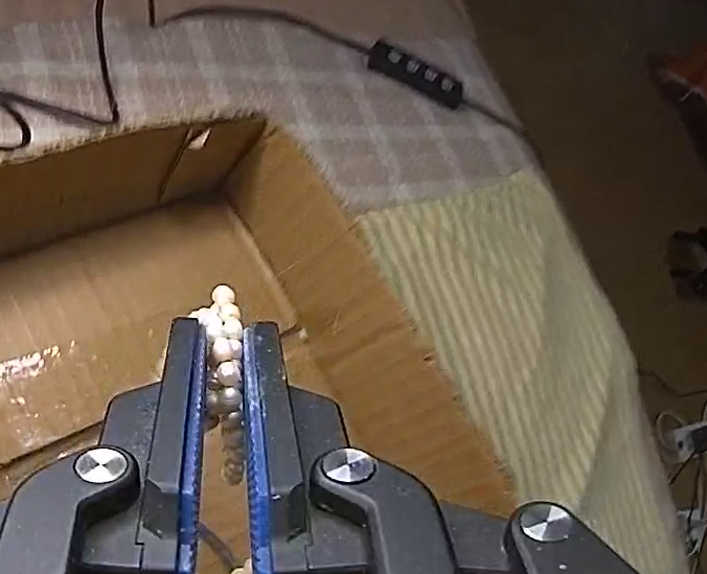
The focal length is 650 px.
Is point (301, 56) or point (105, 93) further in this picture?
point (301, 56)

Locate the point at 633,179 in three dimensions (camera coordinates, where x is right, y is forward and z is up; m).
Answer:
(0.586, 1.236, 0.195)

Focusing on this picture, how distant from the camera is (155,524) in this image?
0.236 feet

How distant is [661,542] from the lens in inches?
14.97

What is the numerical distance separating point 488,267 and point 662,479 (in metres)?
0.216

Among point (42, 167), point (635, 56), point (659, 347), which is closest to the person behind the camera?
point (42, 167)

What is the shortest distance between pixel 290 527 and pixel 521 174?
1.277 ft

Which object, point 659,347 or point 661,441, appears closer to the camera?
point 661,441

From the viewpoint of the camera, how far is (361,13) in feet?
1.403

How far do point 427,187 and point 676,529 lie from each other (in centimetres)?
30.4

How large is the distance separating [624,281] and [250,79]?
35.90 inches

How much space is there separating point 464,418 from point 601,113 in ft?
4.000

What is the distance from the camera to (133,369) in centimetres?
24.6

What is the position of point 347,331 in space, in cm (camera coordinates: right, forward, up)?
(-0.2, 27.8, -1.9)

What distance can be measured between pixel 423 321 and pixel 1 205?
0.706ft

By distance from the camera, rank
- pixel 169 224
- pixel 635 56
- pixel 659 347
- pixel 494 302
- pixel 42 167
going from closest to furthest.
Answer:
pixel 42 167 → pixel 169 224 → pixel 494 302 → pixel 659 347 → pixel 635 56

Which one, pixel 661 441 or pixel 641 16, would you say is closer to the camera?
pixel 661 441

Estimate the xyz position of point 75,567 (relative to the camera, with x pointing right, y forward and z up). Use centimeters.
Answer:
(-2.8, 6.1, -3.2)

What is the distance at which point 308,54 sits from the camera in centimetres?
37.9

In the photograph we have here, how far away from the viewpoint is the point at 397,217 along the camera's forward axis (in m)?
0.359

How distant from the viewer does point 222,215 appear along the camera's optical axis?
0.296m

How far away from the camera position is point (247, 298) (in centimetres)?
28.6

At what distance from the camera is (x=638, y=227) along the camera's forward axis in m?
1.169
